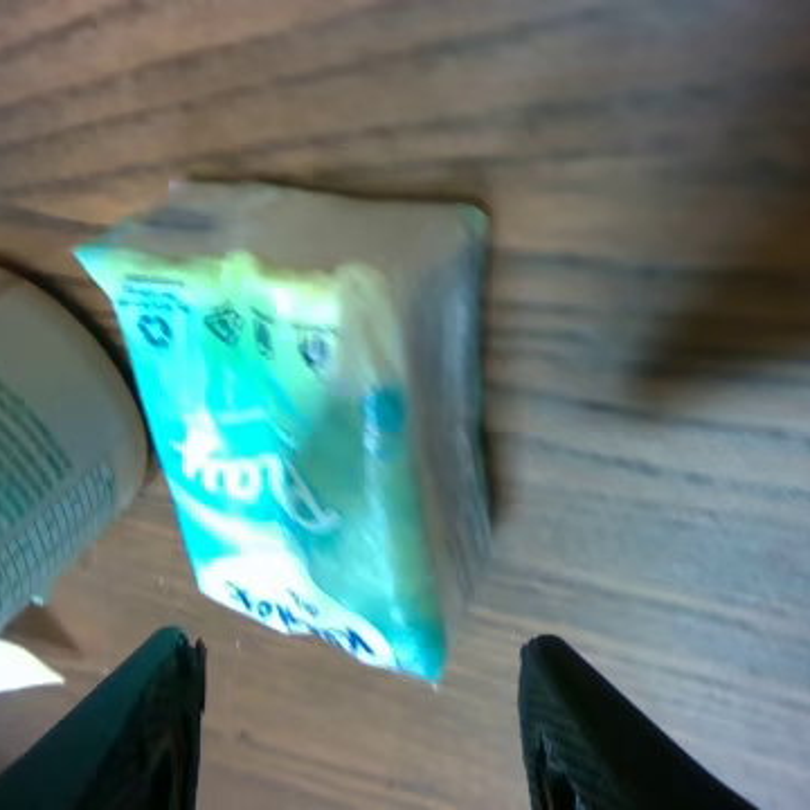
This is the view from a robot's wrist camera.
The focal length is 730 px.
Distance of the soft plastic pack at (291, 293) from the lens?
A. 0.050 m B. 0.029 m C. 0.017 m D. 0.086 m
D
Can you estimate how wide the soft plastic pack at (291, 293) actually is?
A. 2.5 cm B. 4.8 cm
B
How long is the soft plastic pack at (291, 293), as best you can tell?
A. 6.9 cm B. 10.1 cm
A
